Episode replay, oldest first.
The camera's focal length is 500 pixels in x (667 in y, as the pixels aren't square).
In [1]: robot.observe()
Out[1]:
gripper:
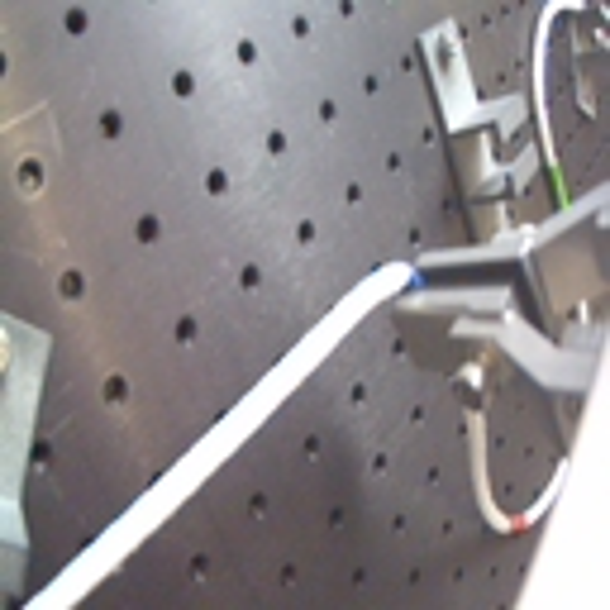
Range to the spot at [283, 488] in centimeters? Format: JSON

{"answer_cm": 16.4}

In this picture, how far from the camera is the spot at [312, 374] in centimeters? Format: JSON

{"answer_cm": 17.2}

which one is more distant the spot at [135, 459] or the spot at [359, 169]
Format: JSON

{"answer": "spot at [359, 169]"}

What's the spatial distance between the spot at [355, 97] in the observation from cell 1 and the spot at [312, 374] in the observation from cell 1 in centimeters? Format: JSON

{"answer_cm": 8.0}

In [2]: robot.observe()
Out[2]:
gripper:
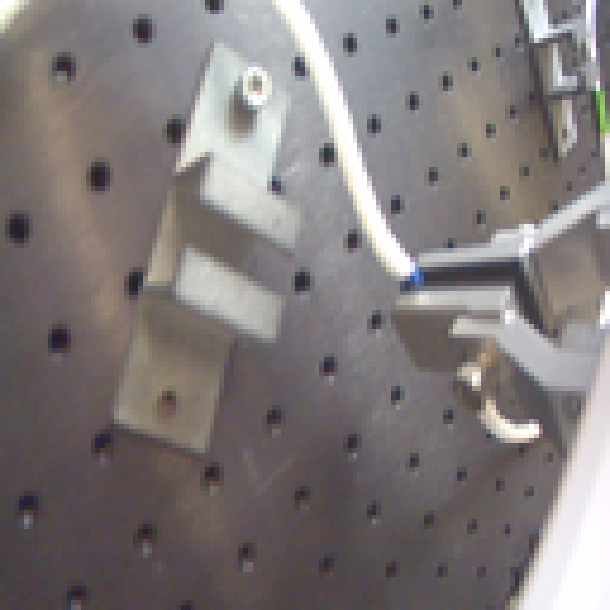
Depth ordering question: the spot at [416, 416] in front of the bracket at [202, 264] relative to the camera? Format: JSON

{"answer": false}

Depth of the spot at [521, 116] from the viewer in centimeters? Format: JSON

{"answer_cm": 24.7}

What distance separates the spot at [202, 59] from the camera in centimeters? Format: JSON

{"answer_cm": 14.3}

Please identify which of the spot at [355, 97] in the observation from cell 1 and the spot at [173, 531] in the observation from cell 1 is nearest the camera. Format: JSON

{"answer": "spot at [173, 531] in the observation from cell 1"}

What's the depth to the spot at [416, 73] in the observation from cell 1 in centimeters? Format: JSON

{"answer_cm": 20.7}

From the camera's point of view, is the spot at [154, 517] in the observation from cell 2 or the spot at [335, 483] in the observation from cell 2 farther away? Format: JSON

{"answer": "spot at [335, 483] in the observation from cell 2"}

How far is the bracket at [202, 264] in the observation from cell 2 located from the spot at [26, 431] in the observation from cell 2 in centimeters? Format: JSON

{"answer_cm": 5.8}

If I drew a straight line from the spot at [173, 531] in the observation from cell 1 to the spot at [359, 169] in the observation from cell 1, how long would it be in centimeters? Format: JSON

{"answer_cm": 11.6}

